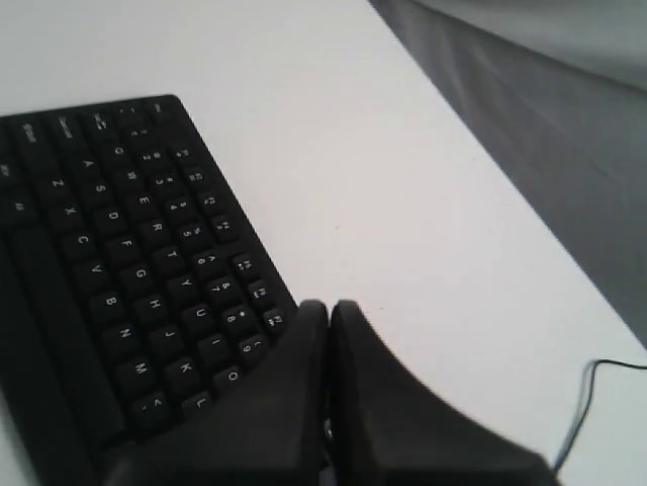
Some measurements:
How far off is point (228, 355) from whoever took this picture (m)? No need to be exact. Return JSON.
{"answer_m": 0.26}
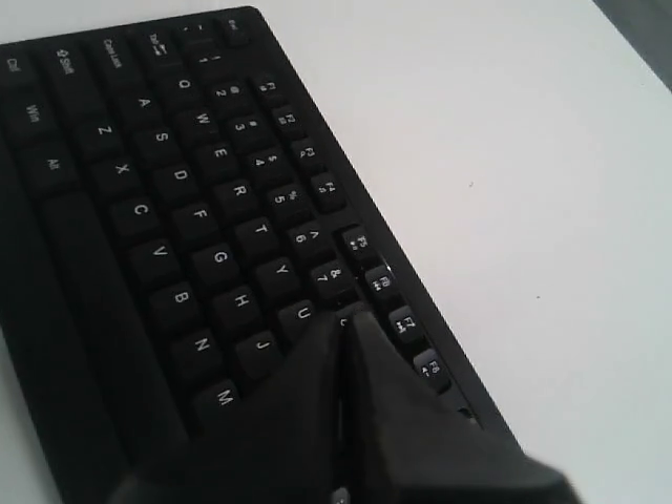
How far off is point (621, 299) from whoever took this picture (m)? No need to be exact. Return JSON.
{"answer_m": 0.28}
